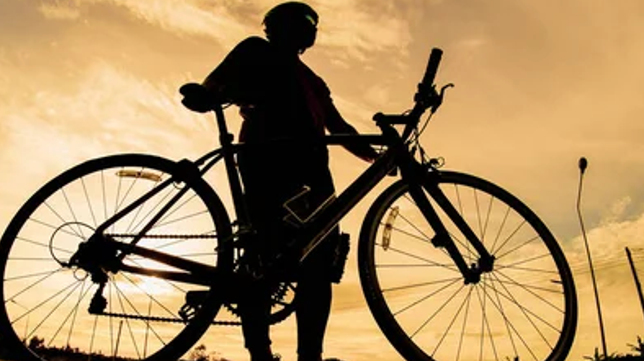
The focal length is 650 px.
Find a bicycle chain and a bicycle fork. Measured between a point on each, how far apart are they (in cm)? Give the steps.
Bicycle chain: pixel (164, 319), depth ≈ 194.2 cm
Bicycle fork: pixel (443, 234), depth ≈ 206.1 cm
Offset in the image plane ≈ 90.2 cm
Depth offset = 206.1 - 194.2 = 11.9 cm
Straight-line distance = √(offset in the image plane² + depth offset²) = √(90.2² + 11.9²) = 91.0 cm
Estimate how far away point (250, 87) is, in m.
2.188
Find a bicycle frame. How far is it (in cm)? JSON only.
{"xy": [324, 213], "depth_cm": 196.1}
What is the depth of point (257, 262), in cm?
195.6
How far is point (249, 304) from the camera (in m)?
1.936
